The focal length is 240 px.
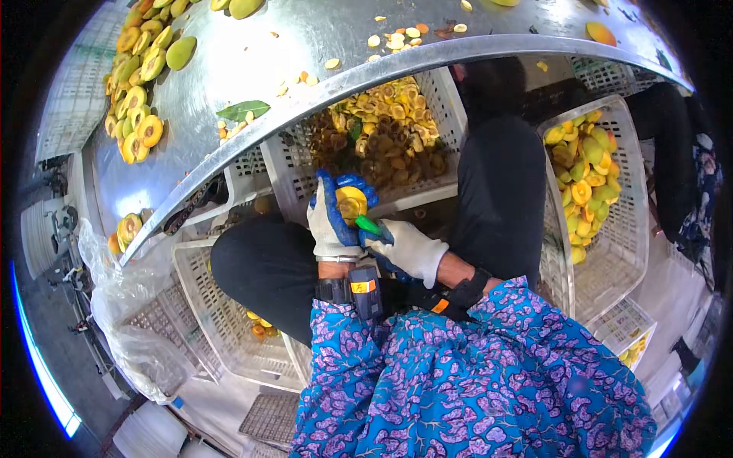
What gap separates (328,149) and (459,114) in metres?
0.360

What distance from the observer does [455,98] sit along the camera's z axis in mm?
305

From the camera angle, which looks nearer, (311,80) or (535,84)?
(311,80)

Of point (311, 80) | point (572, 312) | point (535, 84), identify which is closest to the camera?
point (311, 80)

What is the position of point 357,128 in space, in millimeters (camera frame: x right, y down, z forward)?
(-36, -277, 526)

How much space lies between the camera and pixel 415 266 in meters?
0.288

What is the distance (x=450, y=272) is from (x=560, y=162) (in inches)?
16.95

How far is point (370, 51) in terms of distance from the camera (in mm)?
198

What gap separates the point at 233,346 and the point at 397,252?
792 mm

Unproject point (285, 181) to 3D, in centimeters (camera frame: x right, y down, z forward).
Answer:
(-16.6, -11.6, 41.7)

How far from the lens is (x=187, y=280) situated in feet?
1.802

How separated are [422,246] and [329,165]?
385 millimetres

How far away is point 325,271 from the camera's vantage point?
31.7 cm

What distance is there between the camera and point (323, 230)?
12.13 inches

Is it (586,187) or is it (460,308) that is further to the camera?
(586,187)

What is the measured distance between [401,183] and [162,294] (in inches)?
37.17

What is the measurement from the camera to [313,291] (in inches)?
12.47

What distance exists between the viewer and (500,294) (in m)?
0.257

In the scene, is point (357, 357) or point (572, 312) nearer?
point (357, 357)

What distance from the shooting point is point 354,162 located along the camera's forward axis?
1.780 ft

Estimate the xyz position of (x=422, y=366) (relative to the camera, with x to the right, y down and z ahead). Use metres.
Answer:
(0.054, 0.133, 0.224)

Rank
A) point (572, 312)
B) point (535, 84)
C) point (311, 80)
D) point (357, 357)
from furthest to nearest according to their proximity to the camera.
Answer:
point (535, 84) > point (572, 312) > point (357, 357) > point (311, 80)

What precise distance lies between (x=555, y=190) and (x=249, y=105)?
506 millimetres
